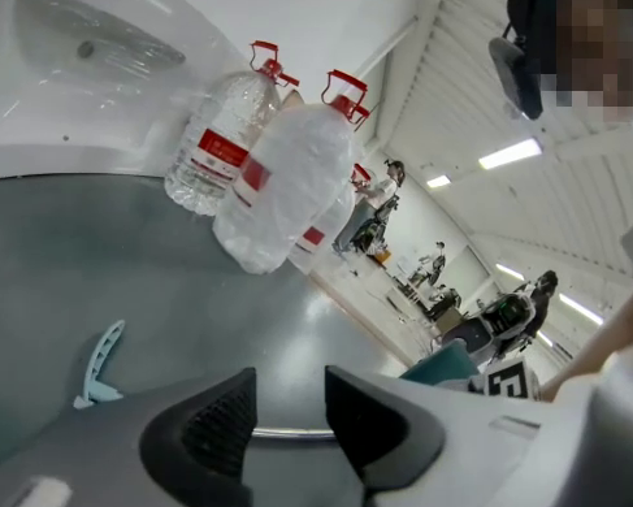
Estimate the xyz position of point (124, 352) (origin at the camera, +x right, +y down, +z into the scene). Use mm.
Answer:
(-247, 125, 163)

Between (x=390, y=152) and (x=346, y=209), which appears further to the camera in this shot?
(x=390, y=152)

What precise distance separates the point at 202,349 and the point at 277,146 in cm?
44.3

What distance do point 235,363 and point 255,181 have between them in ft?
1.286

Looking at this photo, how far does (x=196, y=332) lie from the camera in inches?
10.67

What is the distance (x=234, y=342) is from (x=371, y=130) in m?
4.987

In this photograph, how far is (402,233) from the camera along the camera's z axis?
554.6 cm

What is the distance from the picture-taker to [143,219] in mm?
372

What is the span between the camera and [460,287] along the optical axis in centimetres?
526.3

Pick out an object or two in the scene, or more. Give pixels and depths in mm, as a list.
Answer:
- handle [290,434]: 230 mm

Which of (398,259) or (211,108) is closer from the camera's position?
(211,108)

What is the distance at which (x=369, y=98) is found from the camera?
8.791 ft

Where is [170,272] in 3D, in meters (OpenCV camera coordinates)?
(-0.286, 0.032, 0.324)

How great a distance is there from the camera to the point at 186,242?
1.394 ft

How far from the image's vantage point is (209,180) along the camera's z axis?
1.646ft

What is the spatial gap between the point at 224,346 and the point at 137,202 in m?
0.455

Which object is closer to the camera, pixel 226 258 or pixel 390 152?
pixel 226 258

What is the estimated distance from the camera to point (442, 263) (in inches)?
202.56
